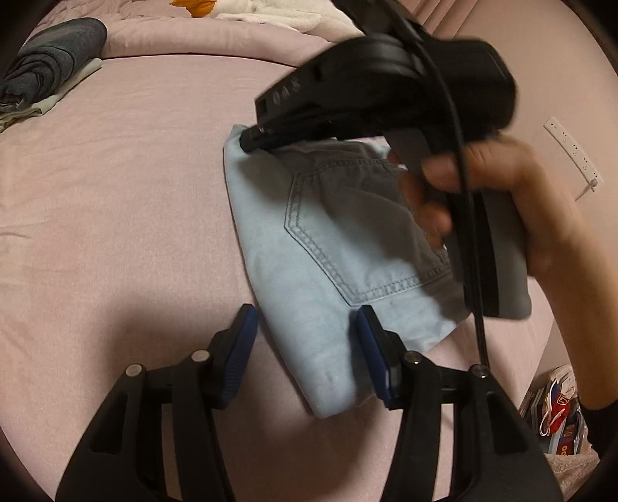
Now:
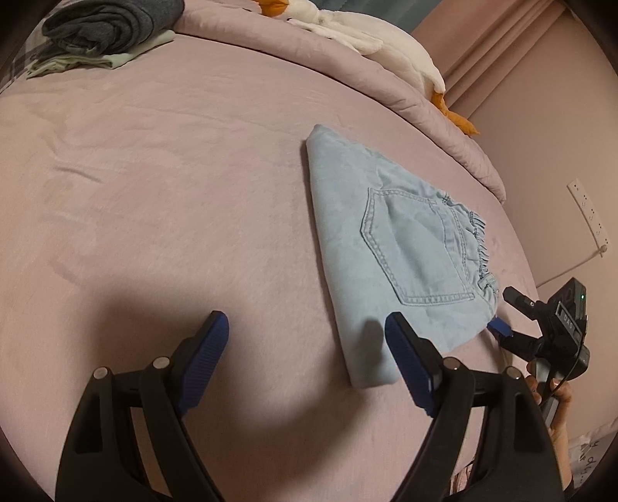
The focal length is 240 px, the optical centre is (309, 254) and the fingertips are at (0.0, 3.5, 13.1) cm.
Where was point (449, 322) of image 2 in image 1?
[425, 309]
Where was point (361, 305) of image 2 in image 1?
[296, 319]
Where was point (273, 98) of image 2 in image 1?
[196, 97]
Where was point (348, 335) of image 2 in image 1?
[291, 357]
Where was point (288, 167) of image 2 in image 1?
[211, 168]
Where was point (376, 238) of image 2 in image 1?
[307, 230]
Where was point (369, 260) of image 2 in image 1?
[300, 260]
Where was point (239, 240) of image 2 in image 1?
[154, 267]
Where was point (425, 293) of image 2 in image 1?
[386, 280]
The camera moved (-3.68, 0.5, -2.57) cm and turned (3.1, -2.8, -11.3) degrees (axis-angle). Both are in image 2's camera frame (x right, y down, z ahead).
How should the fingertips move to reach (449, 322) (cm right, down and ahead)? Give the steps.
Same point in image 1: (425, 309)
Lens distortion: too large to triangulate
Depth ≈ 15.4 cm
Right of the camera ≈ 10.7 cm
Down from the camera ≈ 5.2 cm
From the fingertips = (right, down, depth) − fingertips = (10.7, 5.2, 15.4) − (0.0, 3.5, 13.1) = (10.7, 1.7, 2.3) cm
Between the fingers? no
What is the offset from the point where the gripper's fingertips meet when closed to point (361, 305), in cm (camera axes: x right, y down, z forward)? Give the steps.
Same point in image 1: (296, 319)
Lens distortion: small
Corrected for the turn = (296, 319) rotated by (-3.1, 2.8, 11.3) degrees = (294, 330)
Shift in x = 294 − 361 = -67 px
Pixels from centre = 294 − 309 = -15 px
Depth = (focal length × move right − pixels from centre × move ahead) ÷ shift = (240 × (-3.68) − (-15) × (-2.57)) ÷ (-67) = (-883.2 − 38.55) ÷ (-67) = -921.75 ÷ (-67) = 13.8 cm
Right of the camera = (x − centre x) × depth ÷ focal length = (361 − 309) × 13.8 ÷ 240 = 3.0 cm
Down from the camera = (y − centre y) × depth ÷ focal length = (305 − 254) × 13.8 ÷ 240 = 2.9 cm
From the fingertips = (right, down, depth) − fingertips = (3.0, 2.9, 13.8) − (0.0, 3.5, 13.1) = (3.0, -0.6, 0.7) cm
Between the fingers? maybe
